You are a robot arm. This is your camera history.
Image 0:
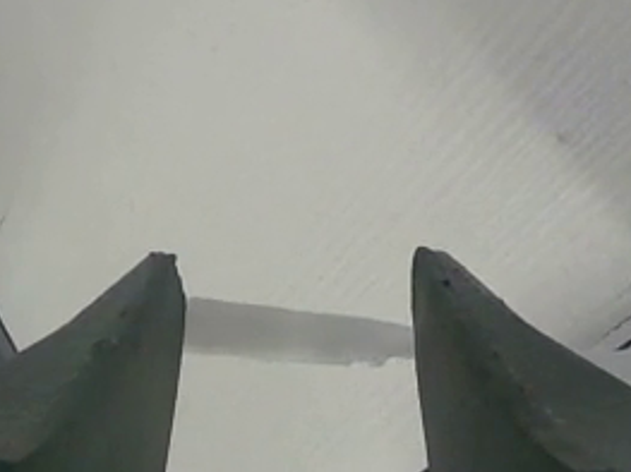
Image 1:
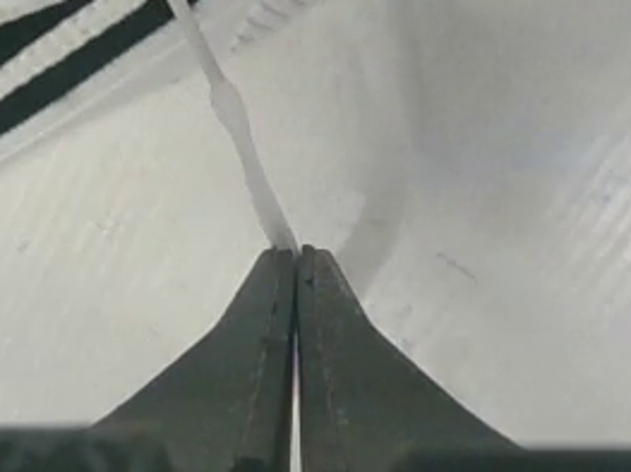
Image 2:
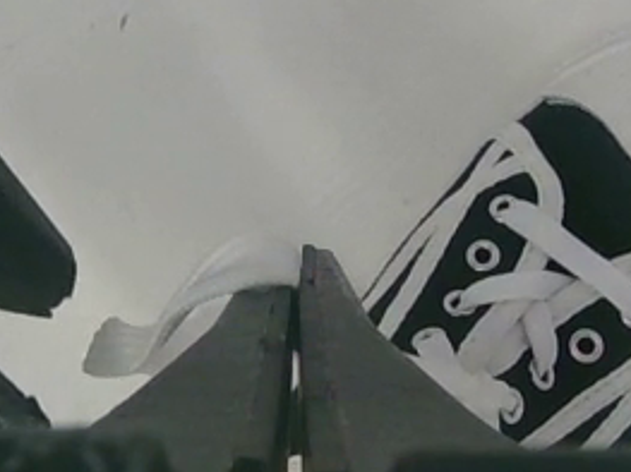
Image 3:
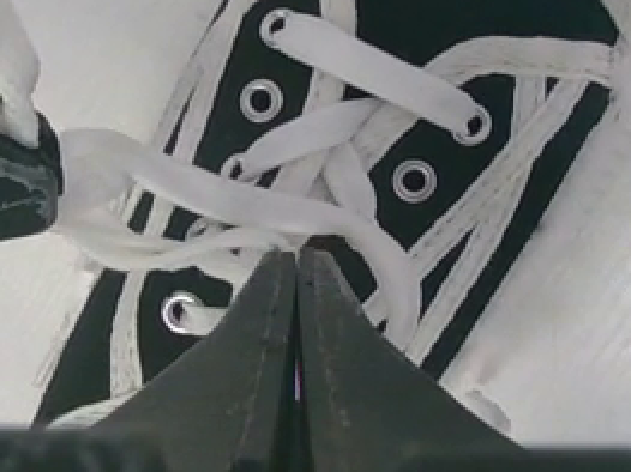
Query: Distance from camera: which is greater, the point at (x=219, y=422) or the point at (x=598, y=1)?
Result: the point at (x=598, y=1)
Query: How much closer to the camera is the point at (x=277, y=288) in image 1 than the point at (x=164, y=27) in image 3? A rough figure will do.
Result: 12 cm
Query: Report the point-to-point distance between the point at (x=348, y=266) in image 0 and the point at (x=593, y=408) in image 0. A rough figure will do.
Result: 23 cm
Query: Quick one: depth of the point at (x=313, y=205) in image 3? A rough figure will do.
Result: 18 cm
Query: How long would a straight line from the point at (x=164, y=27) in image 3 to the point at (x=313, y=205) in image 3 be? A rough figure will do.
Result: 10 cm
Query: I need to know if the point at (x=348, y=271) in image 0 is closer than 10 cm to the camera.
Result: no
